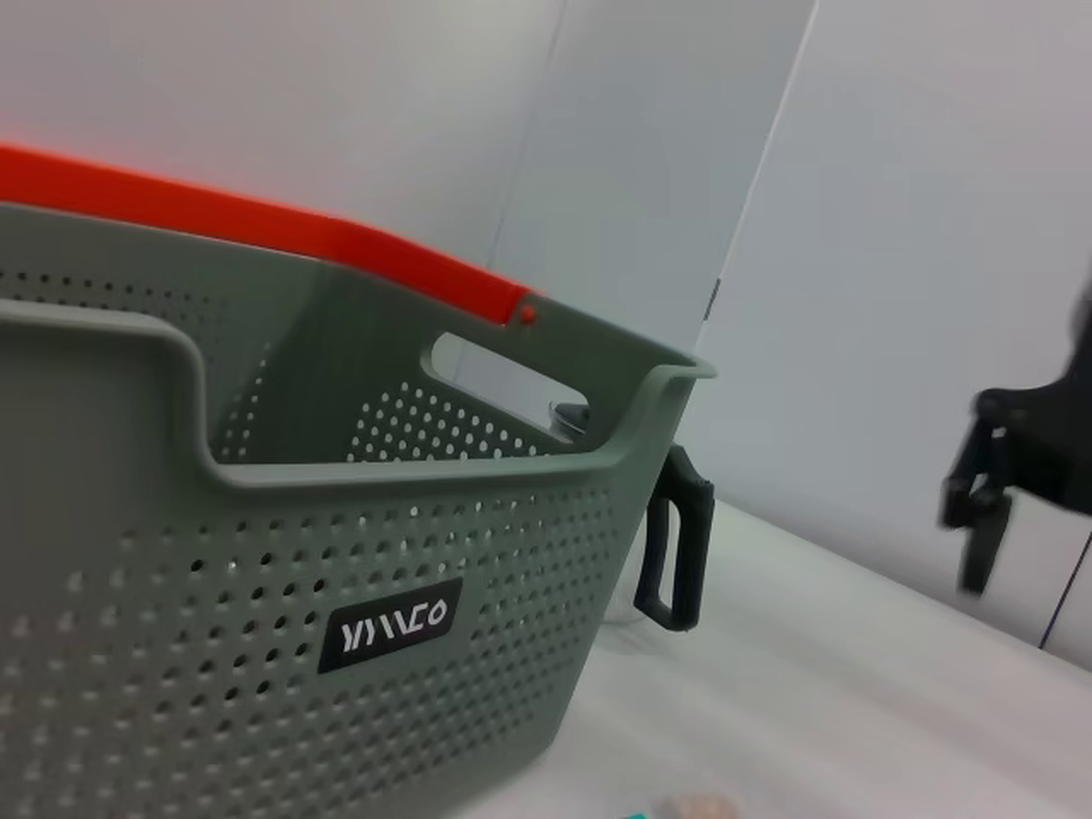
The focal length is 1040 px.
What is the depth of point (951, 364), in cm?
93.6
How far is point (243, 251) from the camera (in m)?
0.529
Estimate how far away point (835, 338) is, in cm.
99.2
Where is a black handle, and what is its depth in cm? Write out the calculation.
Position in the image: (679, 487)
Opposite edges: (664, 626), (687, 457)
Span in the image = sqrt((687 - 664)^2 + (626 - 457)^2) = 171 px
Physical span ≈ 10.3 cm
Depth = focal length * physical span / span in the image = 1040 * 10.3 / 171 = 62.6 cm
